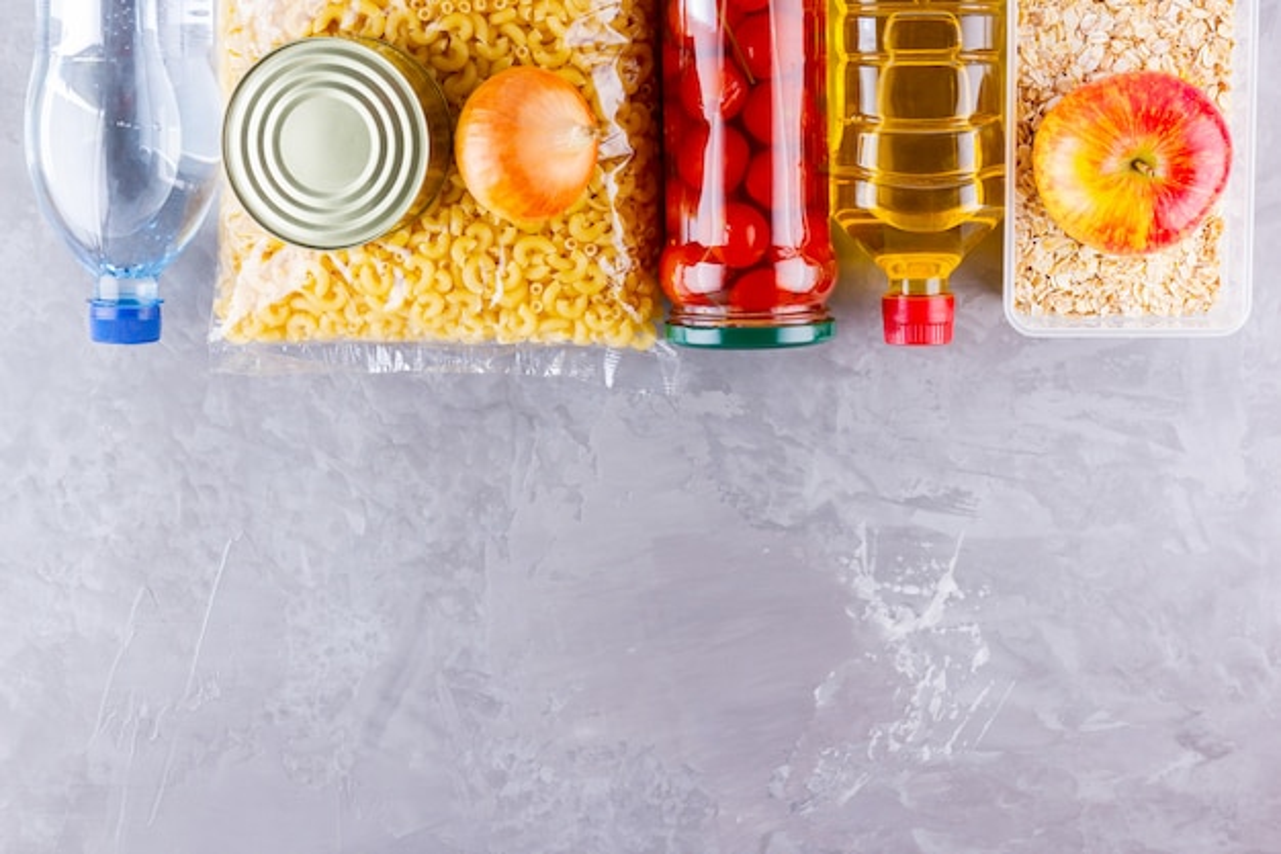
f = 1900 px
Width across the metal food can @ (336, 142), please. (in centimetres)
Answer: Around 8.0 centimetres
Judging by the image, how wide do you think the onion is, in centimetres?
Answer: Around 5.9 centimetres
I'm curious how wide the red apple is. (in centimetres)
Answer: Around 7.7 centimetres
